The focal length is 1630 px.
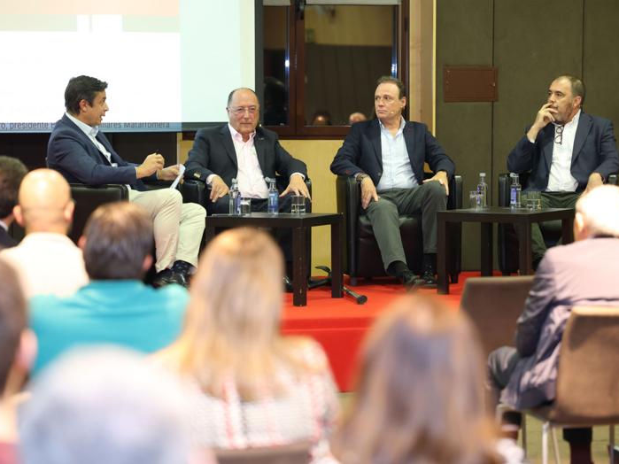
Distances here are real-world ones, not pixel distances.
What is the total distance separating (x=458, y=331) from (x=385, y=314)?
141 mm

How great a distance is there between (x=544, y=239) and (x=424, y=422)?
7.49 m

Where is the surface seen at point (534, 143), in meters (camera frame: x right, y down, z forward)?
(1.35, -0.53, 9.78)

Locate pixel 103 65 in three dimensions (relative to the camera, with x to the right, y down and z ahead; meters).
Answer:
(-1.29, -1.05, 10.21)

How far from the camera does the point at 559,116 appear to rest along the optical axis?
9855 millimetres

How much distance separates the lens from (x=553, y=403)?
15.3 ft

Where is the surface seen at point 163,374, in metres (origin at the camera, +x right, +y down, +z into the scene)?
(-0.14, 0.13, 1.52)

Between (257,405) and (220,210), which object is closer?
(257,405)

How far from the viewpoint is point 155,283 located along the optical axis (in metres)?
8.91

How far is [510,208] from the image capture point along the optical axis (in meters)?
8.90

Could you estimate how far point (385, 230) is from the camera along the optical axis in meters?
9.04

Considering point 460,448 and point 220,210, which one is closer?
point 460,448

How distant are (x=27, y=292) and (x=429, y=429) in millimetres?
2371

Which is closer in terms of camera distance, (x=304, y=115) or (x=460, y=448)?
(x=460, y=448)

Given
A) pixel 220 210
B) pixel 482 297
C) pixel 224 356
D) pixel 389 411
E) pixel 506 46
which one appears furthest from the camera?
pixel 506 46

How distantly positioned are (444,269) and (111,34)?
9.40 feet

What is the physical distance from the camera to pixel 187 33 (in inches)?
411

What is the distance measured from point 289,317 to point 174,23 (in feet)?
10.9

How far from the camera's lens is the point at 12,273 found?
2.19m

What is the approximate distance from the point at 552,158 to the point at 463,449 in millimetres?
7794

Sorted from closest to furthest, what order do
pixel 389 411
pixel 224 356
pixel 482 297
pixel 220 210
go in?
pixel 389 411 < pixel 224 356 < pixel 482 297 < pixel 220 210

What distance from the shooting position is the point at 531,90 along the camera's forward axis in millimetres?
11019

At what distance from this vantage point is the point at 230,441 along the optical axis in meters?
2.95
